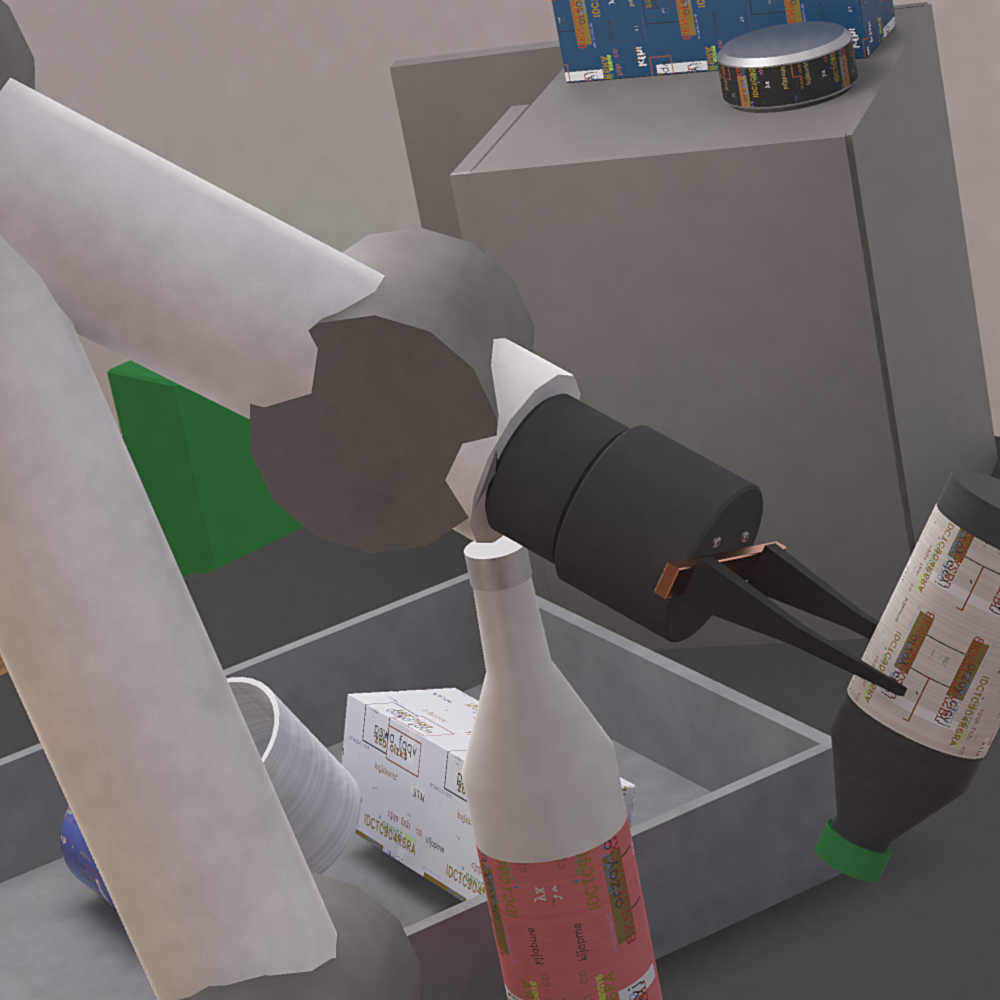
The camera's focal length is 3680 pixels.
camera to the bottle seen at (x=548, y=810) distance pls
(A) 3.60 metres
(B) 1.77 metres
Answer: (B)
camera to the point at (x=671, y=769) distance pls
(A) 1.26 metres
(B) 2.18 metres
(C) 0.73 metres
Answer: (B)
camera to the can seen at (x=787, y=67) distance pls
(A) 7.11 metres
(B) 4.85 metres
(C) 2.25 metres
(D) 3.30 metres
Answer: (C)
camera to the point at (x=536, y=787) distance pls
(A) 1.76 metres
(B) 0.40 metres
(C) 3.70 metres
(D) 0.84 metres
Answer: (A)
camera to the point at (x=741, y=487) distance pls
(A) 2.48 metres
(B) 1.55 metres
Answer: (B)
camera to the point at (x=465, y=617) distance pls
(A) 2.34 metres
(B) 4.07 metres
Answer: (A)
